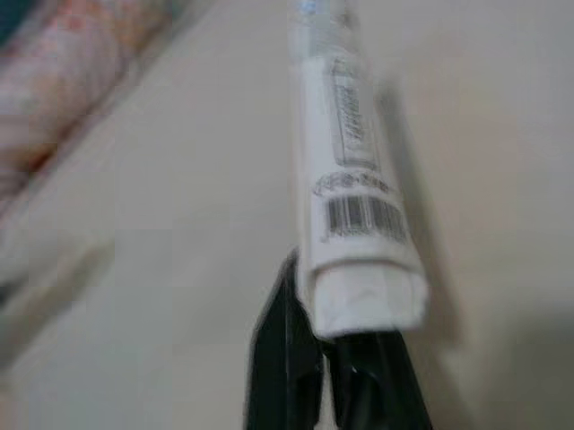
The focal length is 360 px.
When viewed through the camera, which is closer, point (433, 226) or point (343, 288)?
point (343, 288)

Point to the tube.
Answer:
(353, 178)

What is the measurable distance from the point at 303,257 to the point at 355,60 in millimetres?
85

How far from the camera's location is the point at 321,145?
94 mm

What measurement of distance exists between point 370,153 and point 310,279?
0.039 metres

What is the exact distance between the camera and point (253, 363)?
0.071 metres

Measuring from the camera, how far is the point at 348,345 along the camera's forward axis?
0.211 ft

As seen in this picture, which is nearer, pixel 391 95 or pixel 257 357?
pixel 257 357

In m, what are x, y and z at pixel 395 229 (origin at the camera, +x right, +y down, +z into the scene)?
(0.022, 0.004, 0.074)

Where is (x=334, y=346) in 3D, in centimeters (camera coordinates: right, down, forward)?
(0.9, 2.5, 6.7)

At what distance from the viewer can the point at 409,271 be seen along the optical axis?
7.0 centimetres

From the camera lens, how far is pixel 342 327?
6.3 centimetres

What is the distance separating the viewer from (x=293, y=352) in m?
0.067

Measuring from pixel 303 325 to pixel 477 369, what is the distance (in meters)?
0.044

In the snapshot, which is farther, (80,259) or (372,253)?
(80,259)

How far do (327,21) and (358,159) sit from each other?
84 millimetres

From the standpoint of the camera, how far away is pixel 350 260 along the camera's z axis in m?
0.069

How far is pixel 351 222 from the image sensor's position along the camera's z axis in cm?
7.3
